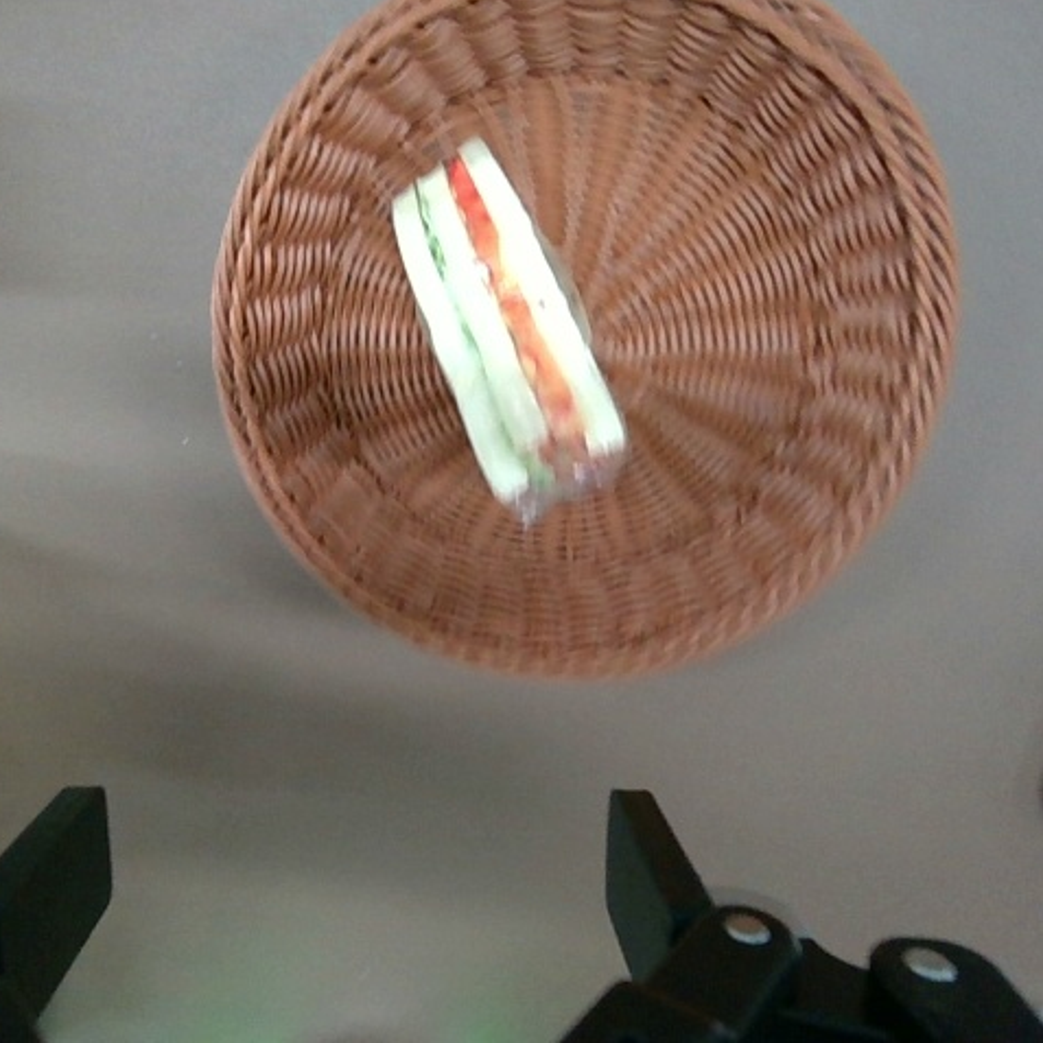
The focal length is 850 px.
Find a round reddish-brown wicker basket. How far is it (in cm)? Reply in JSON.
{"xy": [720, 158], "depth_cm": 34.6}
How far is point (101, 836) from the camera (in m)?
0.15
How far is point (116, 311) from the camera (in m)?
0.41
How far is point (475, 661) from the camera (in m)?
0.39
